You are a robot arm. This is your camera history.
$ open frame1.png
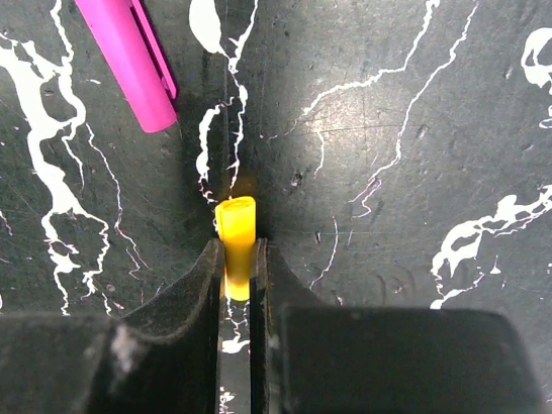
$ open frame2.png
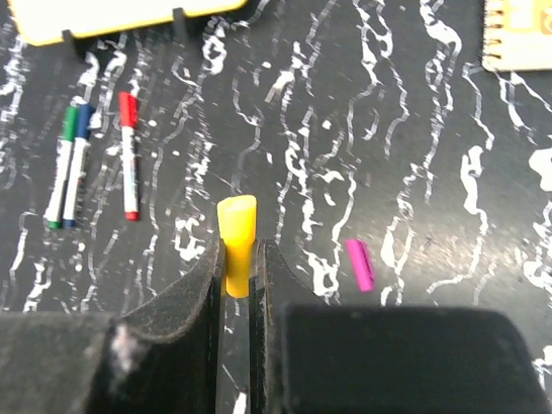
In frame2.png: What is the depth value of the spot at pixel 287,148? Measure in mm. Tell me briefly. Close to 362 mm.
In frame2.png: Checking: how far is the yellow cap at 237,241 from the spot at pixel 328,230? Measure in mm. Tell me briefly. About 205 mm.
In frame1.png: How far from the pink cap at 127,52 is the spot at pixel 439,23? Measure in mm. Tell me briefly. It's about 87 mm.
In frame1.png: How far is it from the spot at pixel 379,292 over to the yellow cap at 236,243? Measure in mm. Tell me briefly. I'd say 68 mm.
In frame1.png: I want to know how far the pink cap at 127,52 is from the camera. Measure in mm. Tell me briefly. 104 mm, roughly.
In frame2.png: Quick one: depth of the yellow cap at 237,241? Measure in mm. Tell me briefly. Maybe 140 mm.
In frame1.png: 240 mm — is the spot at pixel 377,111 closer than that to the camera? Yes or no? yes
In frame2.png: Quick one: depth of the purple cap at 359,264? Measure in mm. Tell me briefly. Its depth is about 313 mm.
